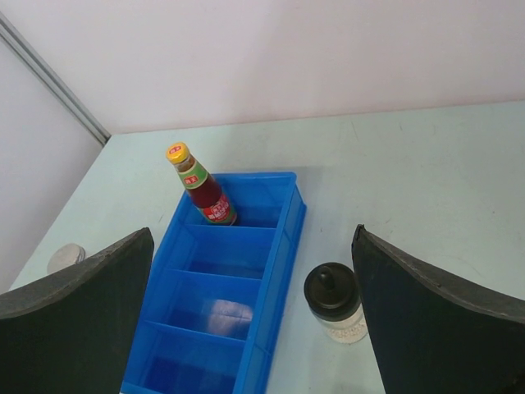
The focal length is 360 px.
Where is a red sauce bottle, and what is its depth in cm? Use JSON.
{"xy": [209, 199], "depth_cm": 55.7}
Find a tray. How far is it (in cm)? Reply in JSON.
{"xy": [214, 300], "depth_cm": 55.5}
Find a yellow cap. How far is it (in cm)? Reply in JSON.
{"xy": [178, 151], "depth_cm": 50.1}
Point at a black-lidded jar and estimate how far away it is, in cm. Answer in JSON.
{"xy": [332, 295], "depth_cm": 38.4}
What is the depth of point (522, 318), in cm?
6.2
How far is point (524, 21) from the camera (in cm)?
49.9
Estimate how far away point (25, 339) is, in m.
0.065
